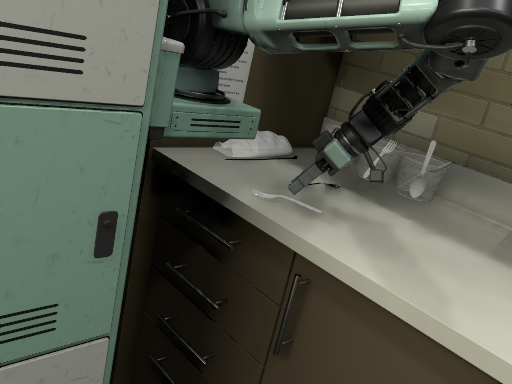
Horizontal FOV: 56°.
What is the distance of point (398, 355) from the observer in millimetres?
749

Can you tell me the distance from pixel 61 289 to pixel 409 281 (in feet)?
1.640

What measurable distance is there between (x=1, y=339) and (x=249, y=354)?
577 mm

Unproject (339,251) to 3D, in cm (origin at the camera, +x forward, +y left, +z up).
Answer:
(79.5, -13.8, -9.8)

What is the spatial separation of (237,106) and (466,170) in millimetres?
734

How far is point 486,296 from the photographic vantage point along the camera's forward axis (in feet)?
2.475

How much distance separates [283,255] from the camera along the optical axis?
0.915 m

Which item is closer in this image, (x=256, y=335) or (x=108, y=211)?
(x=108, y=211)

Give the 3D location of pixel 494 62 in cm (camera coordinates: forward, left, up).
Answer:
(115.7, -57.4, 31.2)

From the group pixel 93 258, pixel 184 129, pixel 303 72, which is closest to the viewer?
pixel 93 258

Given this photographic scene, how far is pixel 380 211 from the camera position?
105.7 cm

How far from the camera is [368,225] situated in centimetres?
95.1

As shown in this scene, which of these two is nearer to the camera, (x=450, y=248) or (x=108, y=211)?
(x=108, y=211)

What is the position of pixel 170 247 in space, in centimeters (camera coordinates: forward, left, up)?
(119.4, 21.2, -13.8)

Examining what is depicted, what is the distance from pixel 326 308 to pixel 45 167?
0.545m

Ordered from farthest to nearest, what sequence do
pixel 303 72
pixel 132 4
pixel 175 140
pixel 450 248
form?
1. pixel 303 72
2. pixel 175 140
3. pixel 450 248
4. pixel 132 4

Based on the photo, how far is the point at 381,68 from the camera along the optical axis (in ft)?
4.523

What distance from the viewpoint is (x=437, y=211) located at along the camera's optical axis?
1160 millimetres

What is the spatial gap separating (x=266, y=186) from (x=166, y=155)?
24.5 centimetres

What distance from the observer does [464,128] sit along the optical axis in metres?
1.219

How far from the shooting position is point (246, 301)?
1000 mm

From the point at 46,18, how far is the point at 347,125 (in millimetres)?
578
